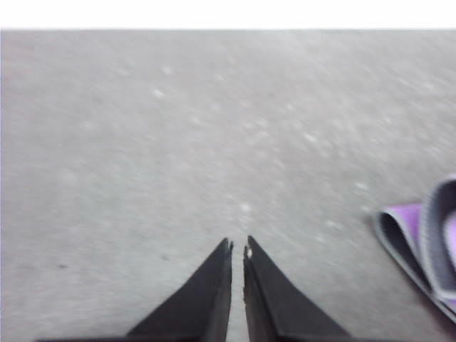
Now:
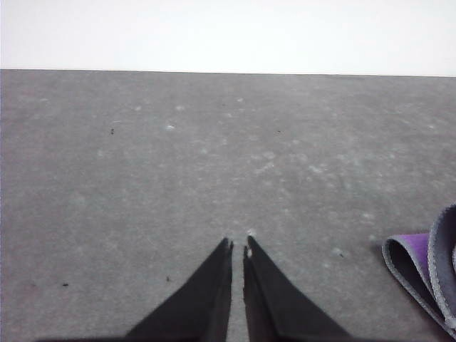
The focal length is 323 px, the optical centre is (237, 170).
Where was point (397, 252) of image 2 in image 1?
[391, 226]
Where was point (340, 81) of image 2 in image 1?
[337, 36]
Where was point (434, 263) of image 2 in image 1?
[426, 238]
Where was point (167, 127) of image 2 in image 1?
[155, 93]
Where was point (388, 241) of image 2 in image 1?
[382, 214]
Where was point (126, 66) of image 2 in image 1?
[109, 23]
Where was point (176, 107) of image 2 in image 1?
[164, 70]
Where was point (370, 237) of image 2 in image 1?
[363, 208]
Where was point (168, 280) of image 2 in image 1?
[164, 258]
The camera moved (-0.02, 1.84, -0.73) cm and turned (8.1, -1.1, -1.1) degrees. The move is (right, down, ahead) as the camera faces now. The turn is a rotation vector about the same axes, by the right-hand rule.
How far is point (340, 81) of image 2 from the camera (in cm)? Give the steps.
In image 1: (337, 36)
Lens distortion: small
Without the rotation = (337, 36) rotated by (-8.1, 1.1, 1.1) degrees = (341, 88)
Parallax in y = 88 − 81 = 7 px, too small to triangulate
Depth ≈ 73.8 cm
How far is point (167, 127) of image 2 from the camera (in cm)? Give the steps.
In image 1: (155, 93)
Lens distortion: small
Without the rotation = (155, 93) rotated by (-8.1, 1.1, 1.1) degrees = (164, 139)
Parallax in y = 139 − 127 = 12 px
Pixels from centre = 139 − 170 = -31 px
Depth = (focal length × move down − pixels from centre × move ahead) / parallax = (323 × 1.84 − (-31) × (-0.73)) / 12 = (594.32 − 22.63) / 12 = 571.69 / 12 = 47.6 cm
